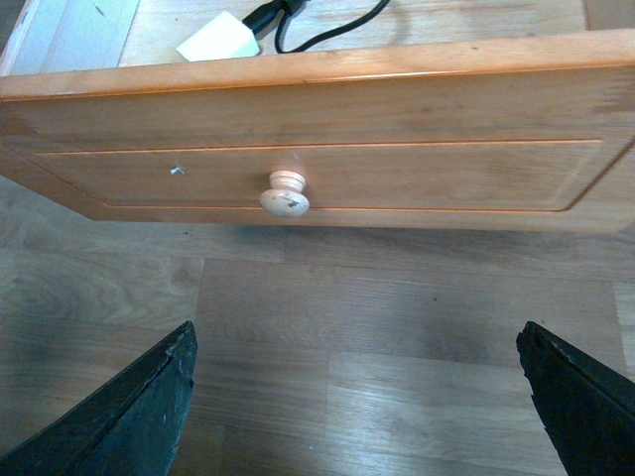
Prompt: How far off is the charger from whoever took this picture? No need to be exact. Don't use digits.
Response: twenty-eight centimetres

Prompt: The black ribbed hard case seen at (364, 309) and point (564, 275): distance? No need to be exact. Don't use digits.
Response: no black ribbed hard case visible

